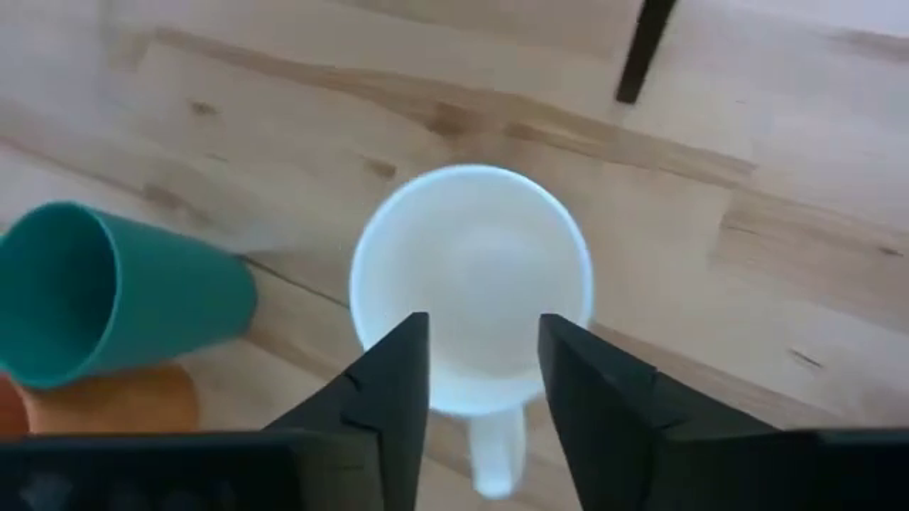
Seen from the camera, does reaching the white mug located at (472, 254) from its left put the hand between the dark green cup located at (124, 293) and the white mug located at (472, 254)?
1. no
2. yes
2.
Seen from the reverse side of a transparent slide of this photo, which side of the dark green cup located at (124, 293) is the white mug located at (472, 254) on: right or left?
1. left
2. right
1.
